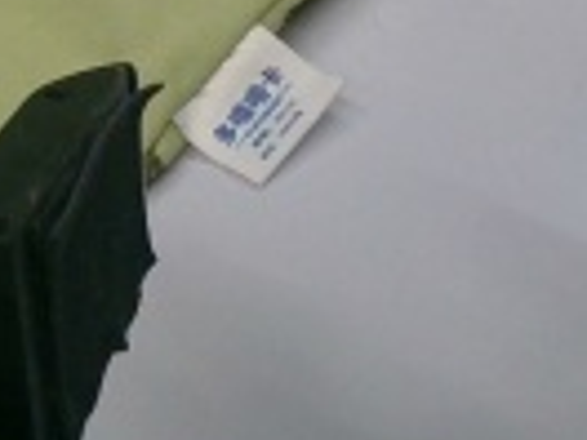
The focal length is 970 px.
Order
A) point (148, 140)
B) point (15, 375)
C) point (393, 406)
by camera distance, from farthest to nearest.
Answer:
1. point (148, 140)
2. point (393, 406)
3. point (15, 375)

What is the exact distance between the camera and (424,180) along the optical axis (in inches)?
6.46

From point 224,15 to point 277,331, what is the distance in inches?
2.55

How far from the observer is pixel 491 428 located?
134 mm

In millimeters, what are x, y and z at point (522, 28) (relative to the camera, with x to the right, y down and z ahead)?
(45, -38, 187)

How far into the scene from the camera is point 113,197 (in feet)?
0.289

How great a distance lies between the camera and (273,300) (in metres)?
0.151

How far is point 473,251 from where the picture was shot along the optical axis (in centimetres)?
15.3

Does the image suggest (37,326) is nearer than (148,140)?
Yes

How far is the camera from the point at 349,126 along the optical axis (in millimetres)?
174

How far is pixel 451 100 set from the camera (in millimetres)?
176

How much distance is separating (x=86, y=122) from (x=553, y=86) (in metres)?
0.112

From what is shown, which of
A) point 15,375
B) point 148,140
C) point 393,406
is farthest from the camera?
point 148,140

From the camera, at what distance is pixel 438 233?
0.513 feet

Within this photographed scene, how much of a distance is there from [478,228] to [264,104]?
45mm

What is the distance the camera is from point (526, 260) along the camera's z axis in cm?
15.1

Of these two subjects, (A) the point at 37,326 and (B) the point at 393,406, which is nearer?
(A) the point at 37,326

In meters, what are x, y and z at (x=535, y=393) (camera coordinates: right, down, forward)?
(0.034, 0.024, 0.137)

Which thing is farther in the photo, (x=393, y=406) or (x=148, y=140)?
(x=148, y=140)

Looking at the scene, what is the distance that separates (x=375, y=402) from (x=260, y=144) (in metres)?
0.053

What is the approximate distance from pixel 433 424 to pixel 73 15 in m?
0.108

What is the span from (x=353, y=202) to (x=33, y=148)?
86mm

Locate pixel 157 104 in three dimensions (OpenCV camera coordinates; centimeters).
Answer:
(-2.4, -2.1, 17.3)
